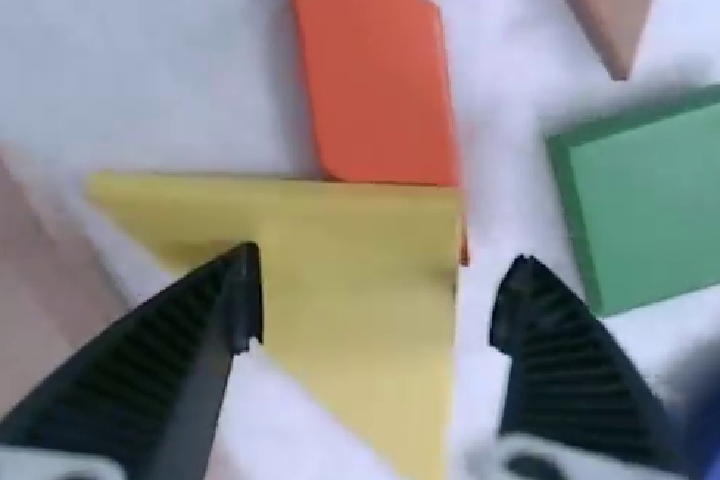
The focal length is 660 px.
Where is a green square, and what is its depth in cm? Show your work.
Position in the image: (653, 180)
Edges: (641, 108), (693, 289)
Apparent size = √((693 - 641)² + (289 - 108)²) = 188 px
True size ≈ 3.6 cm
Depth = focal length × true size / apparent size = 660 × 3.6 / 188 = 12.6 cm
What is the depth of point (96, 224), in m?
0.129
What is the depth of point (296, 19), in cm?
11.9
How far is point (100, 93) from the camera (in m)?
0.124
